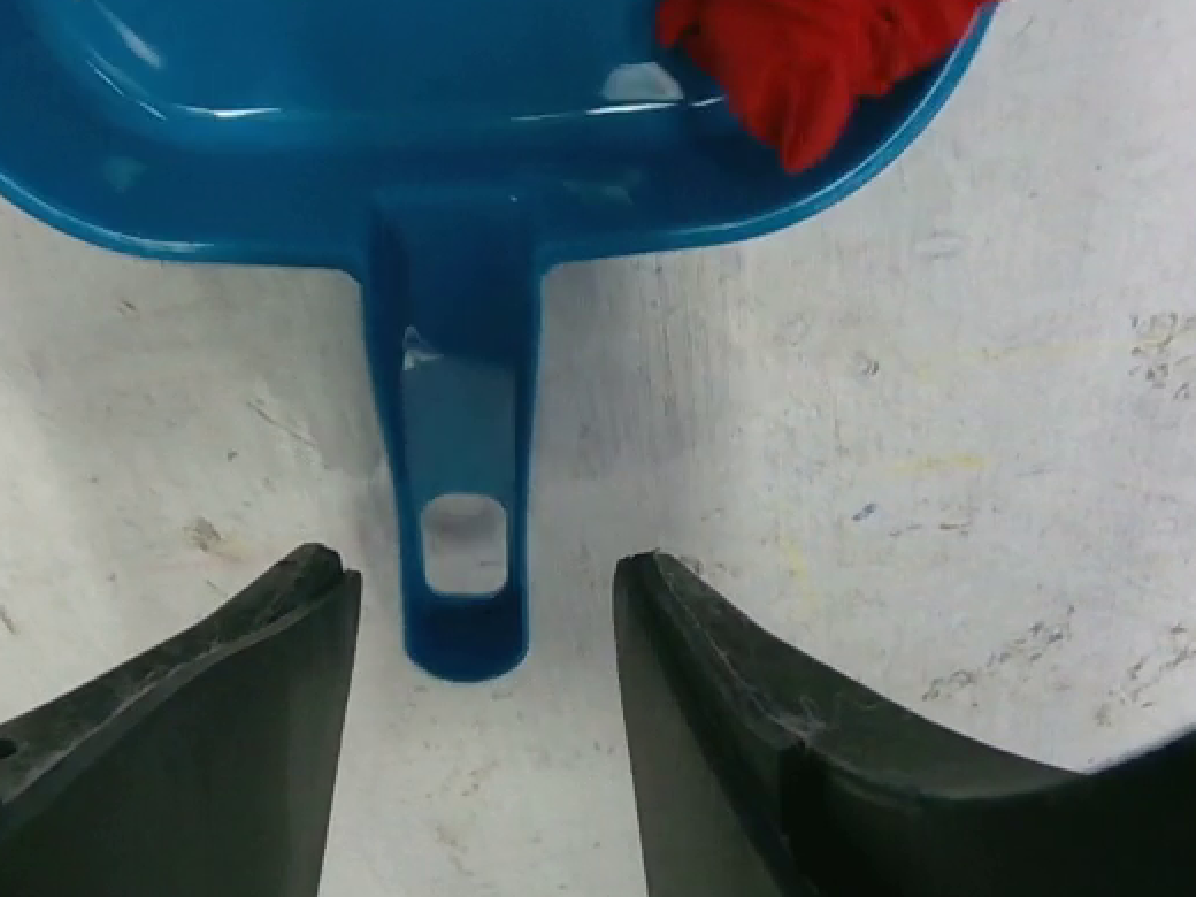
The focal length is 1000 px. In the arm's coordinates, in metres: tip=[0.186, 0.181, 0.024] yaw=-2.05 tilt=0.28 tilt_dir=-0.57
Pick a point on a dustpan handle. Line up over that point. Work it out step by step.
Dustpan handle: at (465, 422)
Where the gripper would land: (479, 520)
Gap right in the picture ≈ -0.001 m
Gap up in the picture ≈ 0.026 m
Picture right, in the arm's axes = (cos(yaw), sin(yaw)) = (cos(-2.05), sin(-2.05)) = (-0.461, -0.887)
Picture up, in the arm's axes = (-sin(yaw), cos(yaw)) = (0.887, -0.461)
Move = gap right × picture right + gap up × picture up = -0.001 × (-0.461, -0.887) + 0.026 × (0.887, -0.461) = (0.024, -0.011) m
New position = tip + move = (0.186, 0.181) + (0.024, -0.011) = (0.210, 0.170) m
Distance to move = √(0.024² + (-0.011)²) = 0.026 m
Lined up before the move (within 0.02 m)? 0.026 ≥ 0.02, so no
